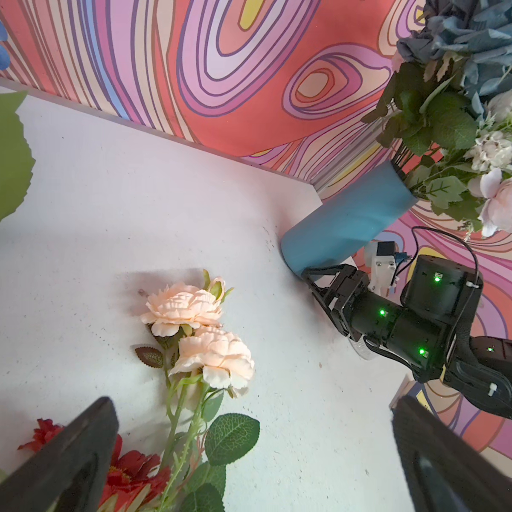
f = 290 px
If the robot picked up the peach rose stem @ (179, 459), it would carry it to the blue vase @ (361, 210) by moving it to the right in the frame.
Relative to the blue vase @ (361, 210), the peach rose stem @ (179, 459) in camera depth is closer.
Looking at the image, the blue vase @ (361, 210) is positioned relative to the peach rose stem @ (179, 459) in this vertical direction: up.
